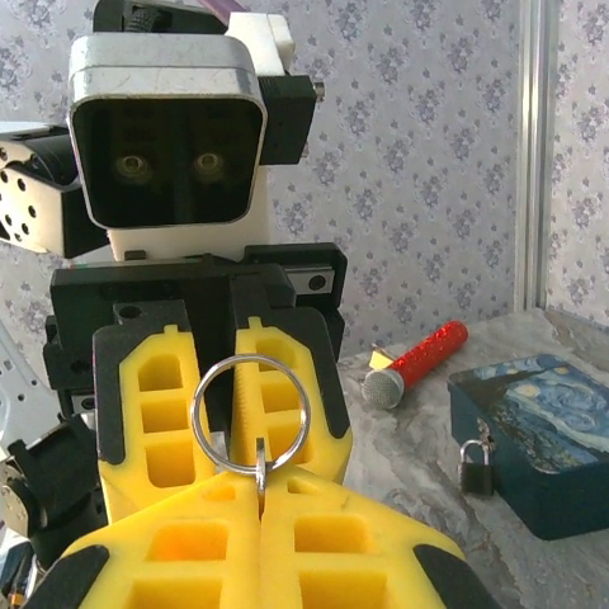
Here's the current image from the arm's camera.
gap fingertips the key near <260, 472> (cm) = 1.2
